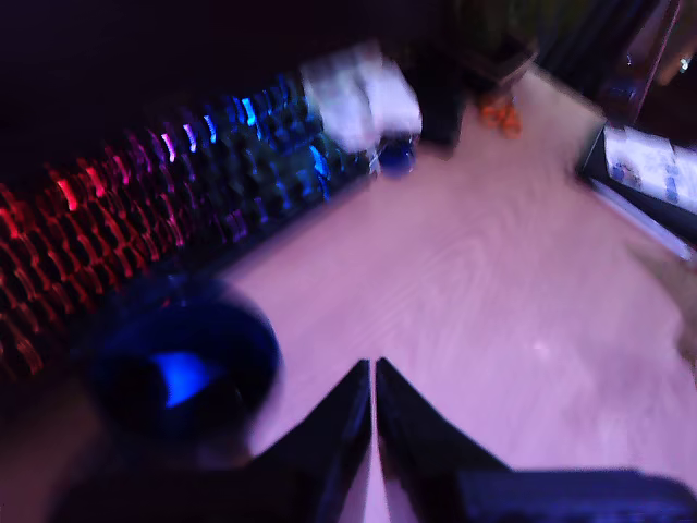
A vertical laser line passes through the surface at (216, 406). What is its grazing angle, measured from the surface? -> 77 degrees.
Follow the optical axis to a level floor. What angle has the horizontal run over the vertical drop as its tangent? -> 38 degrees.
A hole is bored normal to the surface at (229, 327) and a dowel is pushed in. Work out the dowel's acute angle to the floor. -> 3 degrees.
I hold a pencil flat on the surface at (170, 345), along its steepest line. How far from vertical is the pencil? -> 0 degrees.
